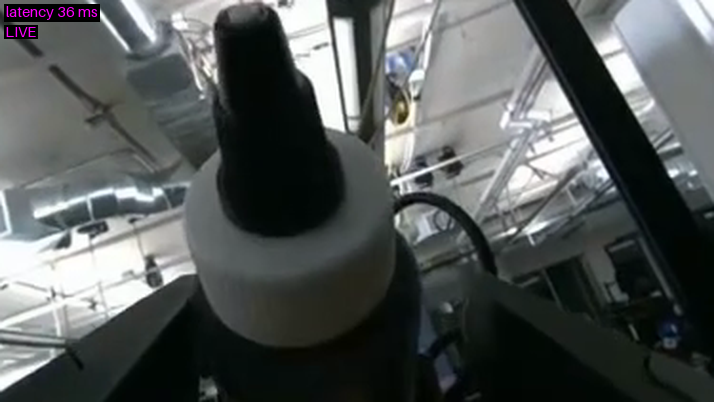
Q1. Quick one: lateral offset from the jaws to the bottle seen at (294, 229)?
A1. 0.3 inches to the left.

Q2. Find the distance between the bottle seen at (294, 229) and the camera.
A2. Around 2.9 inches.

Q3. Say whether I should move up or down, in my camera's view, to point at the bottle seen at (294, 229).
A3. Up.

